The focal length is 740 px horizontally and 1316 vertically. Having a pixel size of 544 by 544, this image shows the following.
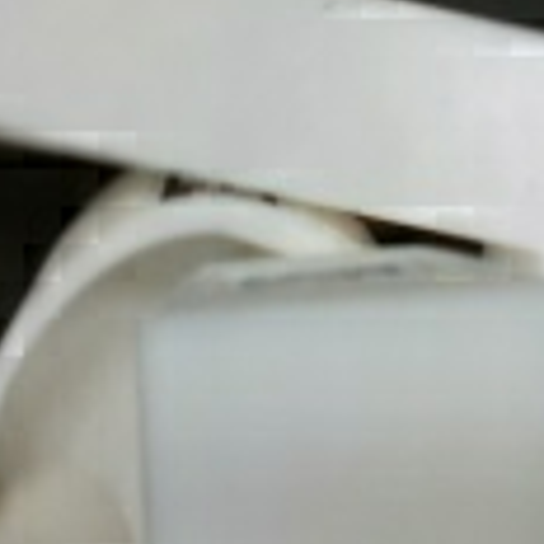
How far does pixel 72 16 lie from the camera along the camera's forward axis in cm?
11.9

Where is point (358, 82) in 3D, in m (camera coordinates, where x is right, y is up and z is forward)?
(0.014, 0.018, 0.122)

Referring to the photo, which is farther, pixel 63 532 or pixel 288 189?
pixel 63 532

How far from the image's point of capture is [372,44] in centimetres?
12.1

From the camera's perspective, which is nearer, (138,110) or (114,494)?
(138,110)

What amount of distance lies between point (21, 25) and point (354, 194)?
2.21 inches

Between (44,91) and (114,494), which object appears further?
(114,494)

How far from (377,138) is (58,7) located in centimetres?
5.3

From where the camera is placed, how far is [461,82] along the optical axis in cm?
12.3

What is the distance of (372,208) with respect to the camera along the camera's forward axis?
12.5 cm

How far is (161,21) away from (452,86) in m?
0.048

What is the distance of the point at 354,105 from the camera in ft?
0.401

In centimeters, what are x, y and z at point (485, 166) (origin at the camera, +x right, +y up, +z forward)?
(3.6, 1.0, 12.5)

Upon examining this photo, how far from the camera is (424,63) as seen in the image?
12.2 centimetres

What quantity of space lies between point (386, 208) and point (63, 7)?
5.6 centimetres

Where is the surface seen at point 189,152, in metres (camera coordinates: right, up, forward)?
(-0.014, 0.011, 0.123)

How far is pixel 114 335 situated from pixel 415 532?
88 millimetres

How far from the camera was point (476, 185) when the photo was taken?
0.125 metres

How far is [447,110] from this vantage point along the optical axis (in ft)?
0.404

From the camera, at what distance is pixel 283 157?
123 mm

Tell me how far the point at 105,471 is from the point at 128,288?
24 mm
